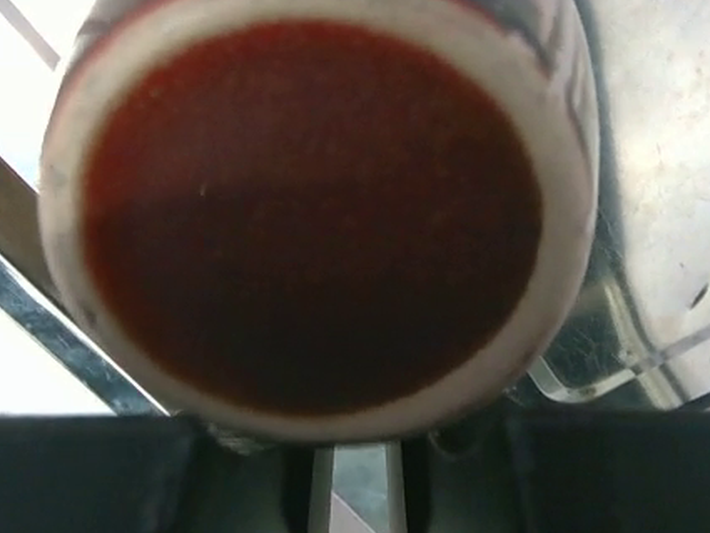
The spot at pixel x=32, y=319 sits 15.4 cm from the camera.
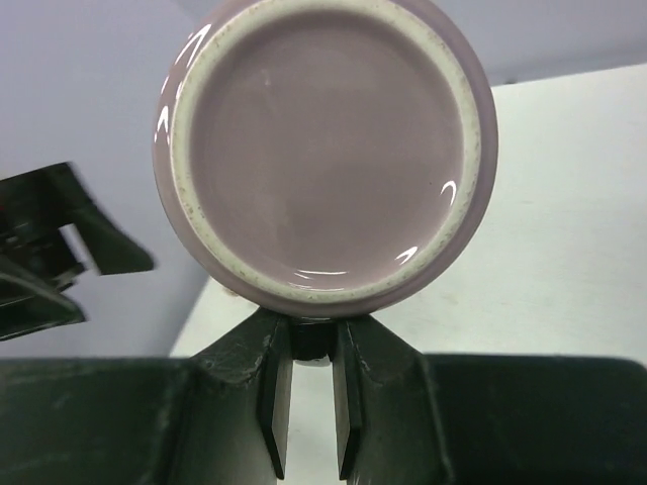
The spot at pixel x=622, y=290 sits 38.4 cm from the camera.
